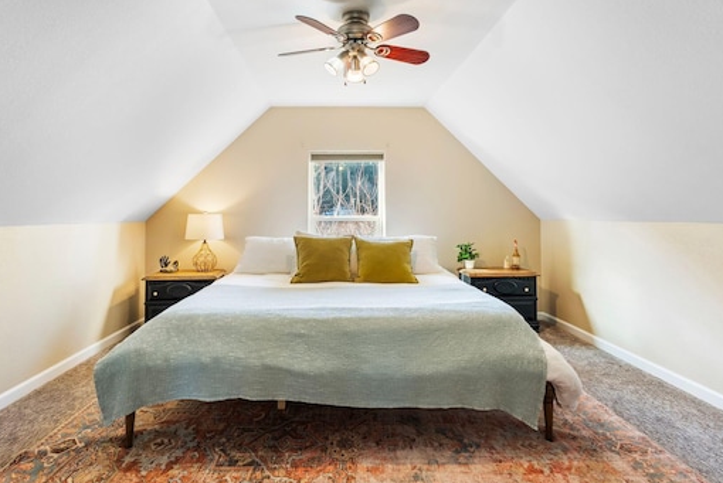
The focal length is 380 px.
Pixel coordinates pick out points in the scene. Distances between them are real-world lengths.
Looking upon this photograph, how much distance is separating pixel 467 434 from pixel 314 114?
3377 millimetres

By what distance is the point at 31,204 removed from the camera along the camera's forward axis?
7.51 feet

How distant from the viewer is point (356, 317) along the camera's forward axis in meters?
1.98

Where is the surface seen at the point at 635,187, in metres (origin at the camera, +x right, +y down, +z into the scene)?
(1.87, -0.37, 2.67)

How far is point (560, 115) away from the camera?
2636 millimetres

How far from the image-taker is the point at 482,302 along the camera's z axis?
225 centimetres

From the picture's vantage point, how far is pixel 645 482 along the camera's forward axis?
1656 mm

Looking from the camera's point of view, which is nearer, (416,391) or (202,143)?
(416,391)

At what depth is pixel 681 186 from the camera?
92.5 inches

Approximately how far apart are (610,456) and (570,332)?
2202mm

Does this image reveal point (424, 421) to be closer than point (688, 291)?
Yes

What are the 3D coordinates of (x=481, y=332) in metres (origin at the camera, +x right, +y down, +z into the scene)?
(0.60, 0.46, 1.94)

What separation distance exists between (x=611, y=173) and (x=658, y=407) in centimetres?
152

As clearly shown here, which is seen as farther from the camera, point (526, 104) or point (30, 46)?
point (526, 104)

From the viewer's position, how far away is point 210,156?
3.89 metres

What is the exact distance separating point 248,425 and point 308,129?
305 centimetres

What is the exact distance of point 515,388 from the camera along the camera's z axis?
1.86 metres

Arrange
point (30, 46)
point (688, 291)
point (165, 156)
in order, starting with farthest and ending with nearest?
point (165, 156) > point (688, 291) > point (30, 46)

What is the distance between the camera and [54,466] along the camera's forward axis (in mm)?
1660

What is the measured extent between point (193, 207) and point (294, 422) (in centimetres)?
281

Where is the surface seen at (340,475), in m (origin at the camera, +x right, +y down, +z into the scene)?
(-0.09, 1.02, 1.66)

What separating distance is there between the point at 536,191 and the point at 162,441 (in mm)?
3674

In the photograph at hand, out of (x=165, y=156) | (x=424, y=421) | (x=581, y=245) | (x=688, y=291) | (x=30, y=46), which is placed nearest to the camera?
(x=30, y=46)
